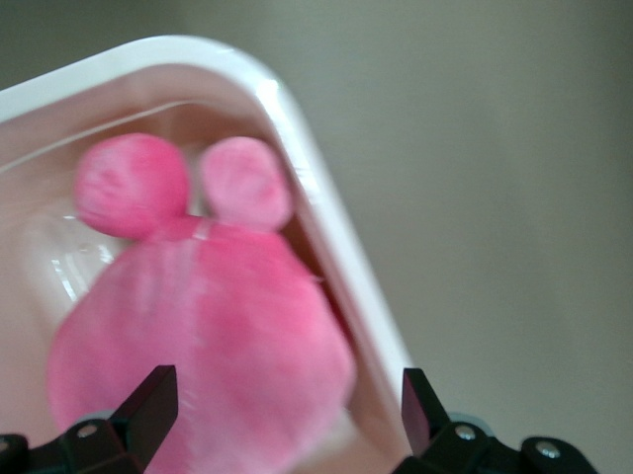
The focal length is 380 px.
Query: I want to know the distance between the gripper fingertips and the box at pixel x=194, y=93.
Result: About 6.5 inches
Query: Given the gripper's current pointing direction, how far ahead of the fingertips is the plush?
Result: About 1.2 inches
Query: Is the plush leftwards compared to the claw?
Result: Yes
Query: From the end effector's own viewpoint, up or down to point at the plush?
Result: Up
